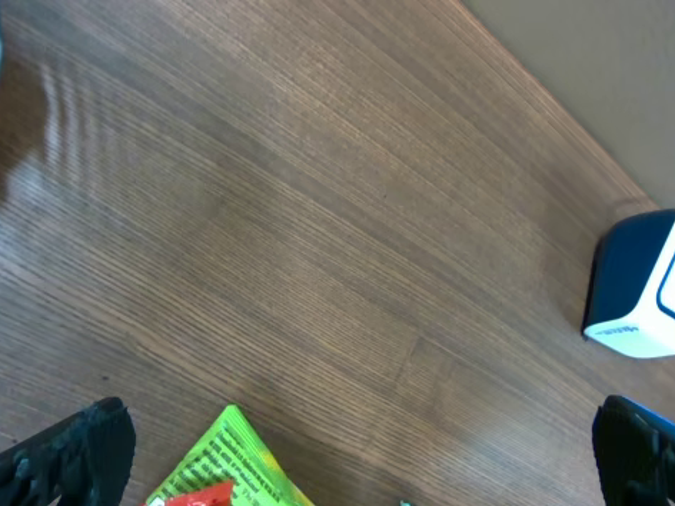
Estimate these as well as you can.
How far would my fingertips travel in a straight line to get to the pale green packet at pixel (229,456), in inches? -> 6.5 inches
